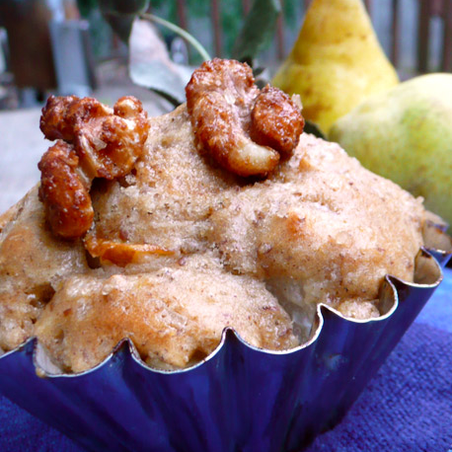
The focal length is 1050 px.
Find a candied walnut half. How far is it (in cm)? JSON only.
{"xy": [86, 155], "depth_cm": 22.3}
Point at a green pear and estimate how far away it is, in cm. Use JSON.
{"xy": [448, 152], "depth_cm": 33.3}
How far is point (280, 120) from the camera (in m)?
0.232
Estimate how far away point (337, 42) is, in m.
0.372
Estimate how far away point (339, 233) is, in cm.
22.7
